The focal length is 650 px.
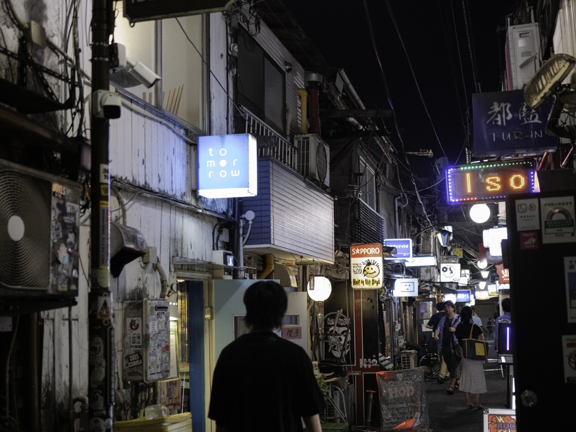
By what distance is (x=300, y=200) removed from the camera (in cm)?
1290

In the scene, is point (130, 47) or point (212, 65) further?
point (212, 65)

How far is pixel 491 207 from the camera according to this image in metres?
17.5

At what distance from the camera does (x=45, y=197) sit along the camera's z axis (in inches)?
204

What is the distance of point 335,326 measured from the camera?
1436 centimetres

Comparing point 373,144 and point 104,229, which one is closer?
point 104,229

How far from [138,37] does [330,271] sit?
33.9ft

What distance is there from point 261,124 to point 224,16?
218cm

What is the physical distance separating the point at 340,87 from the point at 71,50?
13.1 m

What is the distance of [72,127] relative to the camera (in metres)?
6.69

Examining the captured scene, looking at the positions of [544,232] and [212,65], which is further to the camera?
[212,65]

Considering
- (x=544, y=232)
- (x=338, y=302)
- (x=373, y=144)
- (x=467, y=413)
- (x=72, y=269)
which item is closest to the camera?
(x=544, y=232)

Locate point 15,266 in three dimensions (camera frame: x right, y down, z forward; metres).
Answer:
(-1.91, 0.36, 4.77)

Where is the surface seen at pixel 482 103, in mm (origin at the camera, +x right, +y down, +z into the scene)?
(3160, -1821, 10466)

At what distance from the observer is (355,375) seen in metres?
13.4

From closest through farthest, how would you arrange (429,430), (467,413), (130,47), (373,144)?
(130,47) → (429,430) → (467,413) → (373,144)

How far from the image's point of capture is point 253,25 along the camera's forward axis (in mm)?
12967

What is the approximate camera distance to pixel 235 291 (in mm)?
9506

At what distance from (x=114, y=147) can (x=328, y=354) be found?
8.88 metres

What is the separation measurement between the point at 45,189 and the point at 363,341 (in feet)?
40.7

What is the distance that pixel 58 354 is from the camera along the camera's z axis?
249 inches

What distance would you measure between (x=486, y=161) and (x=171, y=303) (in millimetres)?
8596

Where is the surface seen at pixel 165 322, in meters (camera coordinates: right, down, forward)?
(-1.49, 1.30, 8.10)
